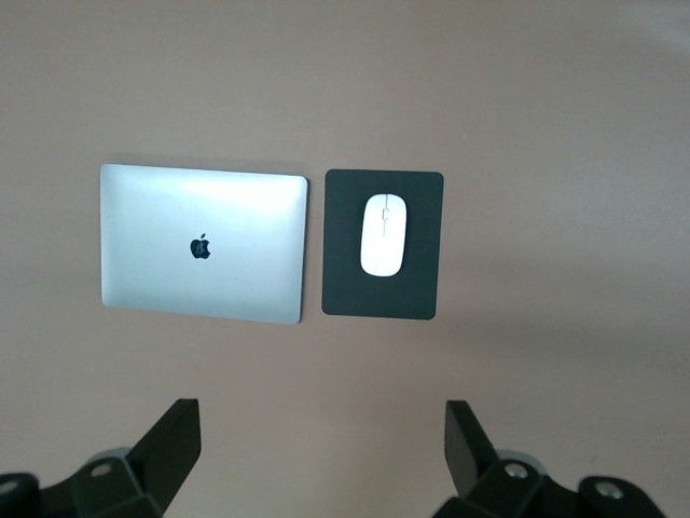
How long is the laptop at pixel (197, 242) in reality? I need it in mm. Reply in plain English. Somewhere around 303 millimetres.
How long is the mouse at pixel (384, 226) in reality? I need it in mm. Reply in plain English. Somewhere around 113 millimetres.
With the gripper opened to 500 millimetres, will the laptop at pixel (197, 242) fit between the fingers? Yes
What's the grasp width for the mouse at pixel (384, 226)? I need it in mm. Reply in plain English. 58 millimetres or so.
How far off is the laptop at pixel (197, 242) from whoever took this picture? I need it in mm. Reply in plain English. Roughly 603 millimetres from the viewpoint.
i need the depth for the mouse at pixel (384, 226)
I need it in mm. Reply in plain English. Close to 570 millimetres.
